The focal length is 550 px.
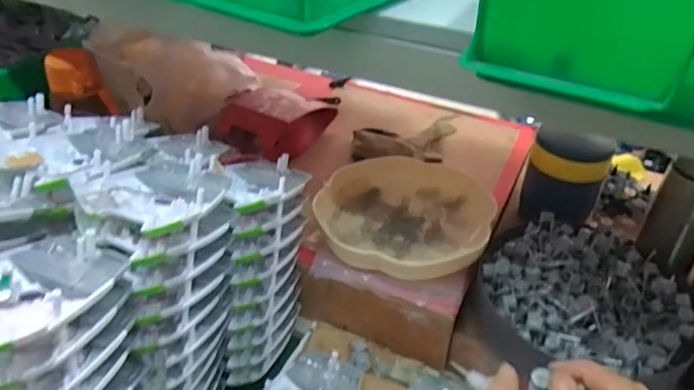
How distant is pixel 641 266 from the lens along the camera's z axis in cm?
57.7

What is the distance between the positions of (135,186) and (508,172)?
503mm

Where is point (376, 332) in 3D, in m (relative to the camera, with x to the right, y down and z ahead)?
(0.032, 0.151, 0.600)

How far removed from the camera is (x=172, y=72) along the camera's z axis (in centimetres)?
74.1

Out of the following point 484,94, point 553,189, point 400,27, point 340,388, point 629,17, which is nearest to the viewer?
point 629,17

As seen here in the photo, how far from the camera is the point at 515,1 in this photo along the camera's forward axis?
0.303m

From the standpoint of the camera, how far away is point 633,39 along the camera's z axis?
28.4 centimetres

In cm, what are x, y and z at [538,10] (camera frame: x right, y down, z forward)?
(10.5, -10.1, 30.1)

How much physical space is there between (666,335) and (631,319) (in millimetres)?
39

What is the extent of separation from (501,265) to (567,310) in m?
0.076

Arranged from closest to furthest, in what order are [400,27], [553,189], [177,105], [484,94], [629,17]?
1. [629,17]
2. [400,27]
3. [553,189]
4. [177,105]
5. [484,94]

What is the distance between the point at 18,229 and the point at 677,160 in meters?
0.624

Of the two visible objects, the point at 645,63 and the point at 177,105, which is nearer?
the point at 645,63

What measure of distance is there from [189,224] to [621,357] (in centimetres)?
39.7

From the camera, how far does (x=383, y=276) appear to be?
0.565 metres

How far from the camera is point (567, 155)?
0.659m

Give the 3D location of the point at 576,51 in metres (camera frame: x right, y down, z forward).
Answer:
(0.126, -0.079, 0.301)

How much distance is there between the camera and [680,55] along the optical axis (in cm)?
27.5

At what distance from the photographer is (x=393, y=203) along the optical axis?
658mm

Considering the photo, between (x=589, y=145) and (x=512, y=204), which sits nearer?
(x=589, y=145)

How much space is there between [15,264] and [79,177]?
0.254 feet

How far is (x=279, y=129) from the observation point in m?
0.707
